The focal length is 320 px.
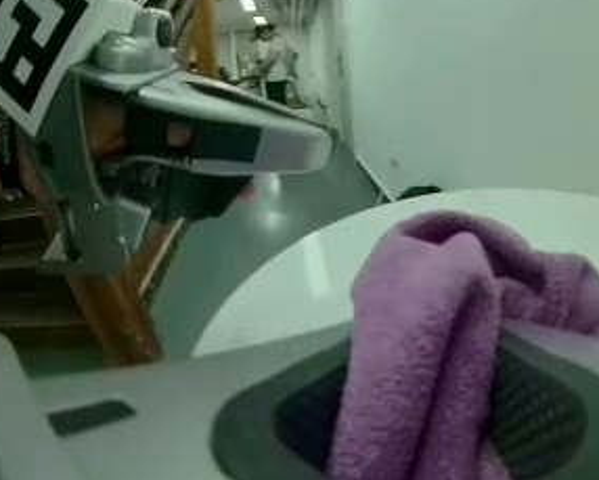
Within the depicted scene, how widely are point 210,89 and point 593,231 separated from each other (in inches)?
15.69

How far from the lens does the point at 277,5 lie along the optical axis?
150.60 inches

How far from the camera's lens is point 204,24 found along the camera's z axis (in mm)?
2354

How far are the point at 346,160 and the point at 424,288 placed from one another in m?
3.138

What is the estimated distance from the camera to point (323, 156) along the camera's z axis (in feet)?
0.587

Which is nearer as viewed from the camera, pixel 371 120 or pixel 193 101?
pixel 193 101

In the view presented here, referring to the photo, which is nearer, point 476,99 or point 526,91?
point 526,91

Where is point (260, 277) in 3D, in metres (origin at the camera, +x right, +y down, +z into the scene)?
(-0.039, 0.038, 0.345)

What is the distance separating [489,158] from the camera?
30.30 inches

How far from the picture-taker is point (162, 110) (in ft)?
0.458

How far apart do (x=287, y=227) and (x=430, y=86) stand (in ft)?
4.397

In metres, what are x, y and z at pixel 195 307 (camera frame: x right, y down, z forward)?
(-0.508, 0.327, 1.677)

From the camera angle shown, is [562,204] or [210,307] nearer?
[562,204]

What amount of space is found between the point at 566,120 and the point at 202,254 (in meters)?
1.990

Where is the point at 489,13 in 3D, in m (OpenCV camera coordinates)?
(0.462, -0.605, 0.591)

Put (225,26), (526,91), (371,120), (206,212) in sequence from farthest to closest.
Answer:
1. (225,26)
2. (371,120)
3. (526,91)
4. (206,212)

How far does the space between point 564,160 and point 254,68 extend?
408.0 centimetres

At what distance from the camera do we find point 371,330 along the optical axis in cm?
7.9

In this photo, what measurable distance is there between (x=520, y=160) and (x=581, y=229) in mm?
464

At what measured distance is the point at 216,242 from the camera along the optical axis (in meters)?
2.161

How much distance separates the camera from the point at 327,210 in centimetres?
224.9

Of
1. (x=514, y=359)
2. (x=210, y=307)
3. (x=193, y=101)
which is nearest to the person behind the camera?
(x=514, y=359)

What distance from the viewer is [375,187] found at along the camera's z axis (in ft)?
7.754
